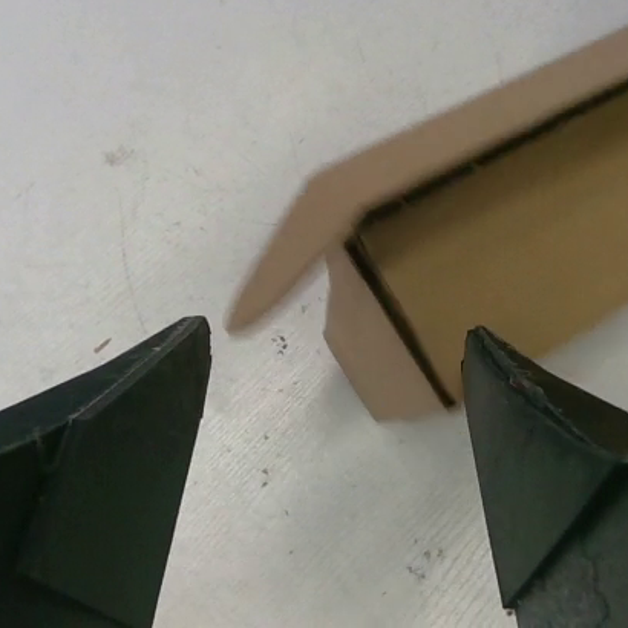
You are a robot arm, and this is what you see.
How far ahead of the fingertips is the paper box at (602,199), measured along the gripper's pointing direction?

around 2.7 inches

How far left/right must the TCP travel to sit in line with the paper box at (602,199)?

right: 3.5 inches

